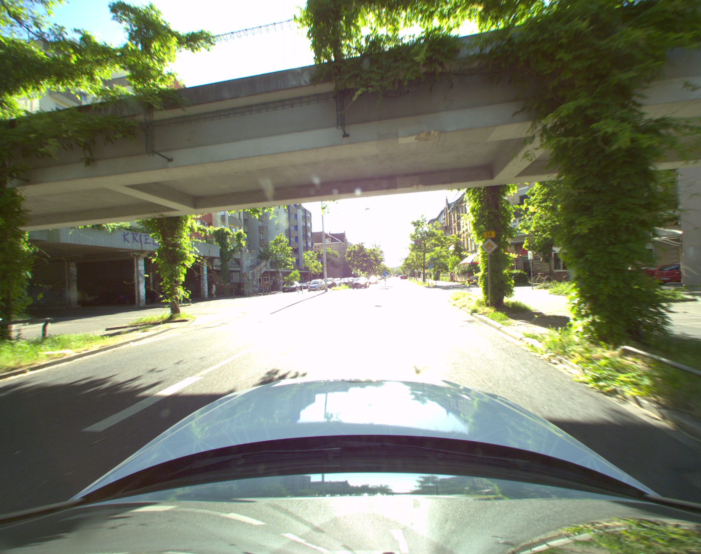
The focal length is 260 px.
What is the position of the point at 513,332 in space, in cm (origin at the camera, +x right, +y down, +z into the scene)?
(379, 134, 629)

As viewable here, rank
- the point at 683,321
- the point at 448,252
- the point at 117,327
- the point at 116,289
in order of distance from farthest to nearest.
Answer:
1. the point at 448,252
2. the point at 116,289
3. the point at 117,327
4. the point at 683,321

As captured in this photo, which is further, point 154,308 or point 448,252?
point 448,252

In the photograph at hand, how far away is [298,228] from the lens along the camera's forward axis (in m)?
70.9

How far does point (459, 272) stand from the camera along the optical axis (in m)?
34.3

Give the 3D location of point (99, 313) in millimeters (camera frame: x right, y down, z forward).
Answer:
(-19570, 2856, 20061)

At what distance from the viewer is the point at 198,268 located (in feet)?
121

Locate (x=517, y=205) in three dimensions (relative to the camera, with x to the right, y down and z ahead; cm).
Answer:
(615, -262, 994)

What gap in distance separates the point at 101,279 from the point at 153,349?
124 feet

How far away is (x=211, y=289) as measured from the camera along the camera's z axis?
120 ft

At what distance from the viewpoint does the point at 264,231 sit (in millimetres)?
56104

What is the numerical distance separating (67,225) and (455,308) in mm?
18426

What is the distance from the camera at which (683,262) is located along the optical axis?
41.5ft

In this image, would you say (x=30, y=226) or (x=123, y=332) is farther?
(x=123, y=332)

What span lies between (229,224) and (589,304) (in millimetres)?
51689

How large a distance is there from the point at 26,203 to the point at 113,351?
511 cm

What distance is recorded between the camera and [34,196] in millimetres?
8407

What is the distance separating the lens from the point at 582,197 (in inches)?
182

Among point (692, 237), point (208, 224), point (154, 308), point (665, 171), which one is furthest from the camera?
point (208, 224)

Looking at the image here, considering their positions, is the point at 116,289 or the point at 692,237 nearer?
the point at 692,237

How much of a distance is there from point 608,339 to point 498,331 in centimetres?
246

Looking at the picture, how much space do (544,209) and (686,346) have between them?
285 centimetres

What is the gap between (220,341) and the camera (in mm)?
7020
